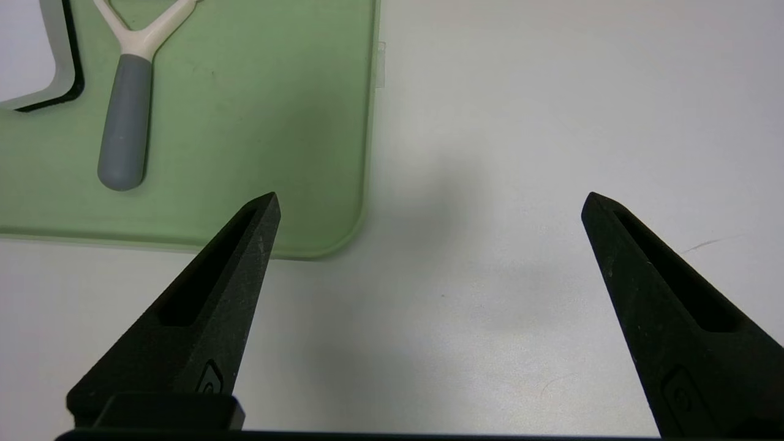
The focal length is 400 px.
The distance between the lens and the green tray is 256 mm.
